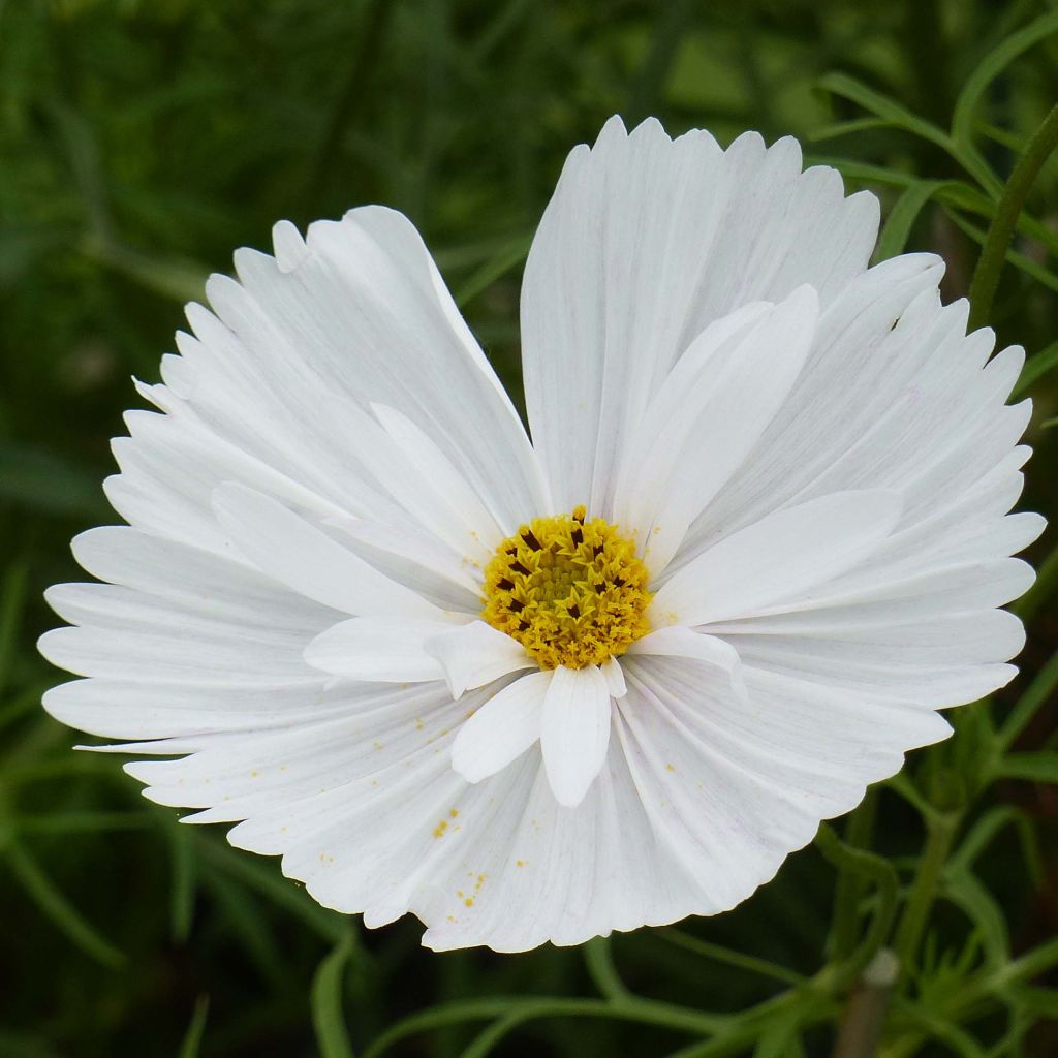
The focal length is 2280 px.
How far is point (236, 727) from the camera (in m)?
0.158
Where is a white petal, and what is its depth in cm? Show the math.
Pixel: (661, 277)
Edge pixels: (528, 410), (795, 144)
Size in pixels = √((795 − 528)² + (410 − 144)²) = 377 px
Actual size ≈ 2.6 cm
Distance from the camera = focal length × actual size / size in pixels = 2280 × 2.6 / 377 = 15.7 cm
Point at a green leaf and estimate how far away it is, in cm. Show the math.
Pixel: (910, 124)
Edge pixels: (826, 75), (1001, 183)
Size in pixels = √((1001 − 826)² + (183 − 75)²) = 206 px
Actual size ≈ 1.6 cm
Distance from the camera = focal length × actual size / size in pixels = 2280 × 1.6 / 206 = 17.7 cm
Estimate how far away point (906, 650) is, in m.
0.147
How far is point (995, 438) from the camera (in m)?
0.147
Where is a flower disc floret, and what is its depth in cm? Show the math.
Pixel: (568, 590)
Edge pixels: (488, 565), (645, 618)
Size in pixels = √((645 − 488)² + (618 − 565)²) = 166 px
Actual size ≈ 1.2 cm
Distance from the camera = focal length × actual size / size in pixels = 2280 × 1.2 / 166 = 16.5 cm
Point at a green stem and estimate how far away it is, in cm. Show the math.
Pixel: (925, 888)
Edge pixels: (904, 972), (948, 813)
Size in pixels = √((948 − 904)² + (972 − 813)²) = 165 px
Actual size ≈ 1.3 cm
Distance from the camera = focal length × actual size / size in pixels = 2280 × 1.3 / 165 = 18.0 cm
